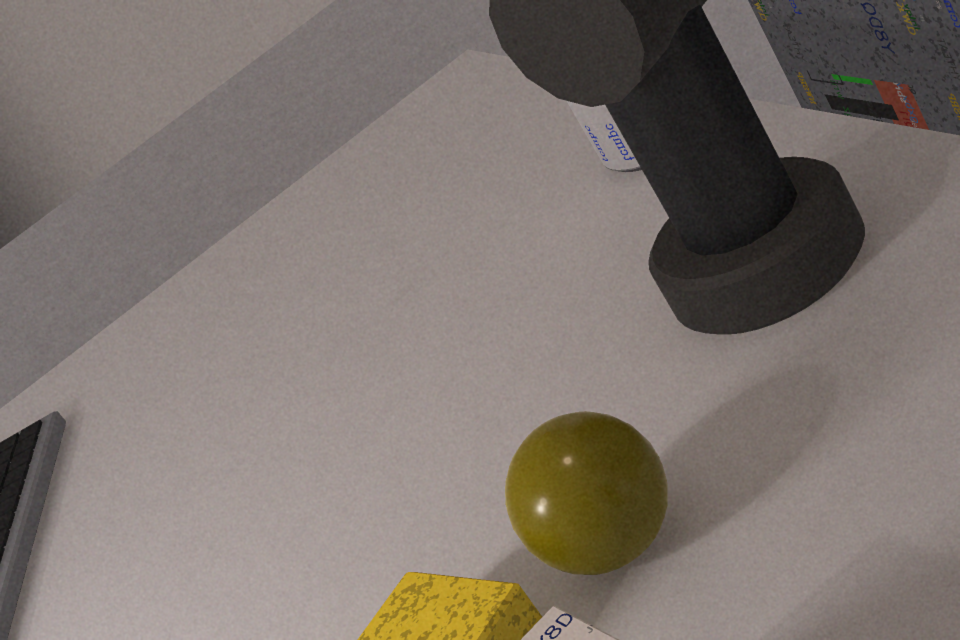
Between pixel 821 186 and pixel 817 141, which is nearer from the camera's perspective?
pixel 821 186

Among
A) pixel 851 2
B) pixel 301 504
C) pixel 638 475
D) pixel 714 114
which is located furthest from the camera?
pixel 851 2

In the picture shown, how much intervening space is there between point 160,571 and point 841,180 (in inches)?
16.46

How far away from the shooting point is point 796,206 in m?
0.720

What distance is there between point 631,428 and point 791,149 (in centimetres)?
28.4

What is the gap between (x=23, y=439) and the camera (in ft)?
3.466

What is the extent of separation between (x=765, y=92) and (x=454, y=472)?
221.8cm

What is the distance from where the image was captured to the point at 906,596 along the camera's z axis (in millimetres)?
539

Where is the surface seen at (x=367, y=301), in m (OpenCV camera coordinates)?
(-0.072, -0.012, 0.980)

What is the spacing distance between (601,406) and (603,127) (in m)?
0.230

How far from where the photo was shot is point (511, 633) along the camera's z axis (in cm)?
60.7

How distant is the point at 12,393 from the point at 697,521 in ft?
10.872

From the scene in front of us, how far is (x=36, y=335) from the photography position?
3966 millimetres

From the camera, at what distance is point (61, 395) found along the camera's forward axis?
1134 mm

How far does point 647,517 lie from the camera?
1.988 feet

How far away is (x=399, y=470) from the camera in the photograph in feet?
2.595

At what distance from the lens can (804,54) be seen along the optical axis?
4.531ft

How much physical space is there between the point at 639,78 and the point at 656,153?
0.178 feet

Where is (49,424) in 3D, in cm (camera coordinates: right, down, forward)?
(-29.8, 7.2, 106.0)

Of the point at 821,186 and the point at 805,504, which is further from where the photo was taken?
the point at 821,186

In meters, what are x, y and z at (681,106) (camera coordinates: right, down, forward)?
(0.090, -0.095, 0.681)

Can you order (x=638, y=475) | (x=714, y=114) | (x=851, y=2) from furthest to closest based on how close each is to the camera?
(x=851, y=2) > (x=714, y=114) > (x=638, y=475)

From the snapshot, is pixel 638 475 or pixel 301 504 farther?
pixel 301 504
